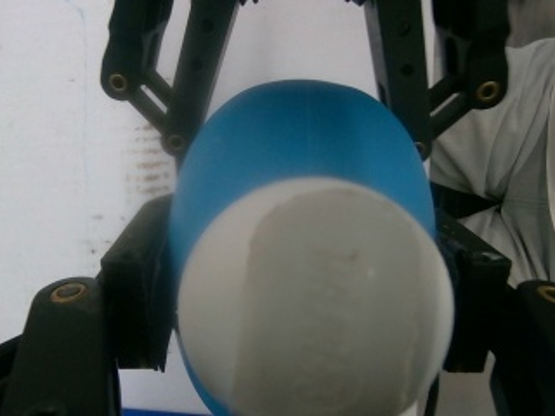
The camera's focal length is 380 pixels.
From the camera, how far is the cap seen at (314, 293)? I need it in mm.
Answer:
The range from the camera to the cap seen at (314, 293) is 61 millimetres.
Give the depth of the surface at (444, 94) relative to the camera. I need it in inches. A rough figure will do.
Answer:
Measured from the camera, the surface at (444, 94) is 4 inches away.
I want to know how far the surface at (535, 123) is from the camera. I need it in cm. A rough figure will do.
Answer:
The surface at (535, 123) appears at a camera distance of 43 centimetres.
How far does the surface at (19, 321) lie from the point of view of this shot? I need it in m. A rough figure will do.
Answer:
From the viewpoint of this photo, the surface at (19, 321) is 0.33 metres away.
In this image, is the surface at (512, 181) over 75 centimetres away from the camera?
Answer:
no
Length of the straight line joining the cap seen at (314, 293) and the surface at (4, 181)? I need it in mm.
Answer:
The real-world distance between the cap seen at (314, 293) and the surface at (4, 181) is approximately 373 millimetres.
